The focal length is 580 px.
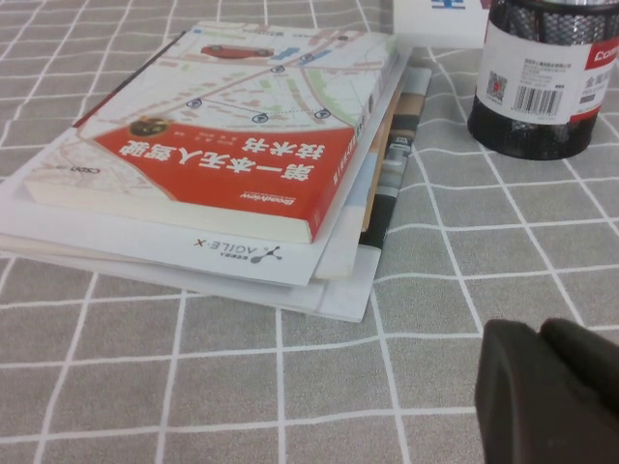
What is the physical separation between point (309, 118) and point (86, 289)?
0.547ft

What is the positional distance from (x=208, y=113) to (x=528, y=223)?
20.7cm

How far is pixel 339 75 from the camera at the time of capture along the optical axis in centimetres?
40.8

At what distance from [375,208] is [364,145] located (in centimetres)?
4.5

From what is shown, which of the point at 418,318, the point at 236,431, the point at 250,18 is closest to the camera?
the point at 236,431

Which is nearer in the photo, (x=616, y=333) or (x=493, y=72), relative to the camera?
(x=616, y=333)

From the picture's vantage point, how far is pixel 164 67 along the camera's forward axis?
1.430 ft

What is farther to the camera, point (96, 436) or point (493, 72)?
point (493, 72)

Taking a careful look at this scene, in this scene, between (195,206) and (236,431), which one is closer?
(236,431)

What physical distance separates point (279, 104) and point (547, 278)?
7.69 inches

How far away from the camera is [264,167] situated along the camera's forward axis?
327 mm

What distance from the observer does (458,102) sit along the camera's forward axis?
43.7 centimetres

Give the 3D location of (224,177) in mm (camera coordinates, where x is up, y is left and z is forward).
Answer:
(34, 43, 322)

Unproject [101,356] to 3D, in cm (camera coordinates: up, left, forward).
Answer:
(-5.4, 9.4, 27.3)

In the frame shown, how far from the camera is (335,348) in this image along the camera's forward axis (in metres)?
0.270

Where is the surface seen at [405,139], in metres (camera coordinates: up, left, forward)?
(0.068, -0.070, 0.398)

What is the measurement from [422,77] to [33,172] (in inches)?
11.55

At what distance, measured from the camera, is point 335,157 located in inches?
13.10

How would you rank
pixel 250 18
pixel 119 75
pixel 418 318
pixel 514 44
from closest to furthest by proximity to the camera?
1. pixel 418 318
2. pixel 514 44
3. pixel 119 75
4. pixel 250 18

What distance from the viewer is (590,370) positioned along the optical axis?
0.093 m

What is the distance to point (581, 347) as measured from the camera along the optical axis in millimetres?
98

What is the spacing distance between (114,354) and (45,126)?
0.235 meters

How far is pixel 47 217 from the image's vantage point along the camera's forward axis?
1.066 feet
